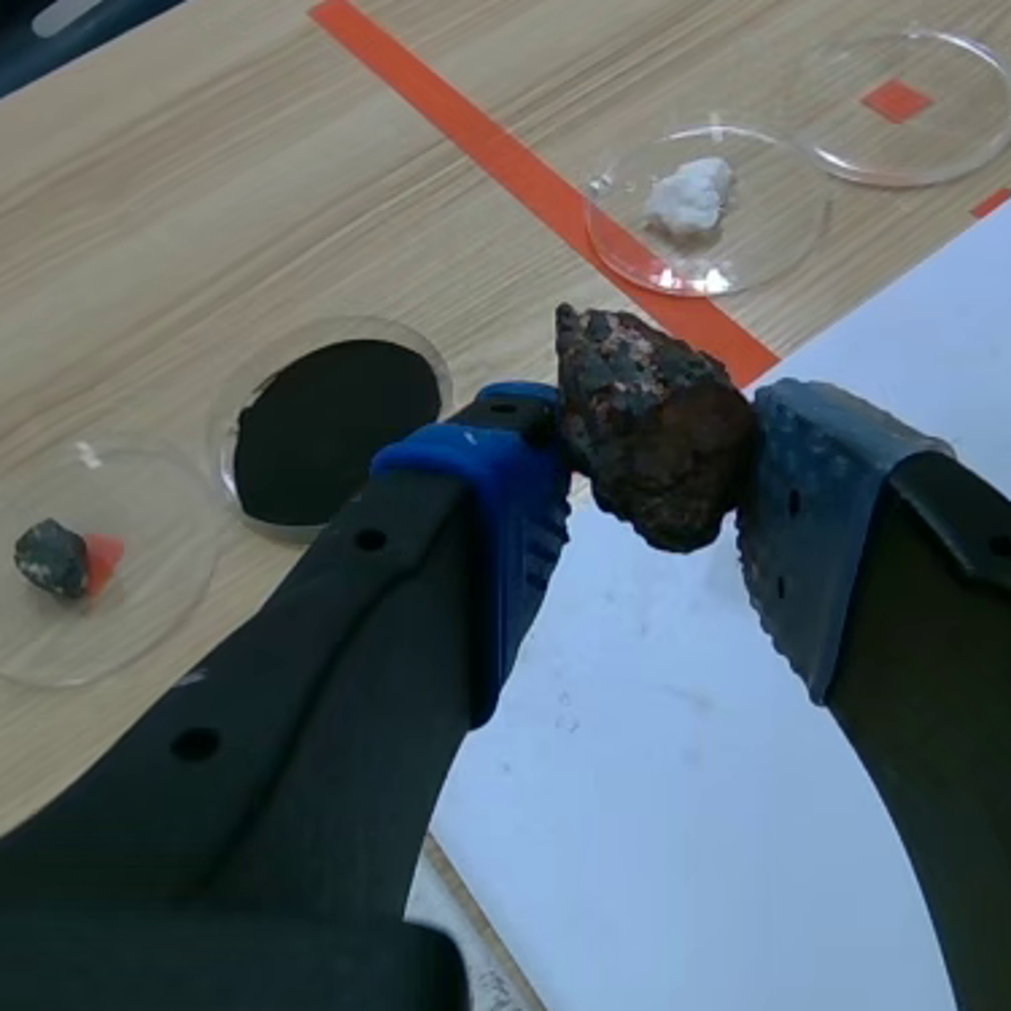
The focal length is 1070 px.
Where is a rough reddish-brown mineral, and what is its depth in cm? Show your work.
Pixel: (659, 427)
Endpoints: (562, 387), (743, 484)
Apparent span = √((743 − 562)² + (484 − 387)²) = 205 px
Real span ≈ 2.8 cm
Distance = focal length × real span ÷ apparent span = 1070 × 2.8 ÷ 205 = 14.6 cm
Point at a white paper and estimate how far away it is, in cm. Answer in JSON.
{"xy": [672, 837], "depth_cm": 27.4}
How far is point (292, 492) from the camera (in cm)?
35.2
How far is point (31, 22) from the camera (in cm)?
108.8
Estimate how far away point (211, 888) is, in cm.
6.5
